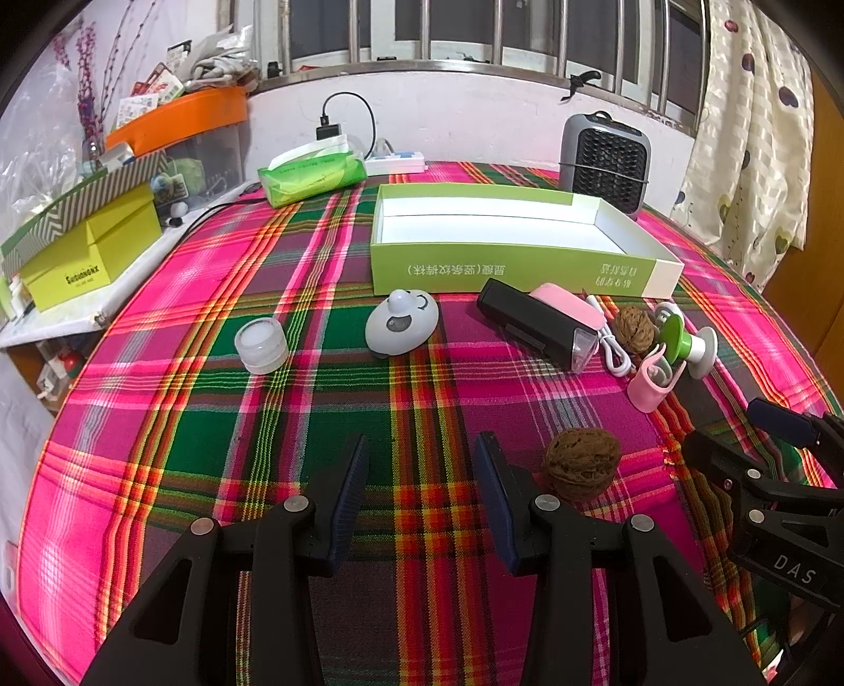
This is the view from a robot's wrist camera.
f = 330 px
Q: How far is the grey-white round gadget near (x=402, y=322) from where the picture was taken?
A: Roughly 15 centimeters.
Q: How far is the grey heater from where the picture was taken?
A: Roughly 28 centimeters.
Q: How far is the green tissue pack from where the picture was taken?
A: Roughly 35 centimeters.
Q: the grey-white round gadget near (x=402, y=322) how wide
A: Roughly 4 centimeters.
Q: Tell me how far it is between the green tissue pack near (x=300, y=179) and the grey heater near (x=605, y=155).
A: About 38 centimeters apart.
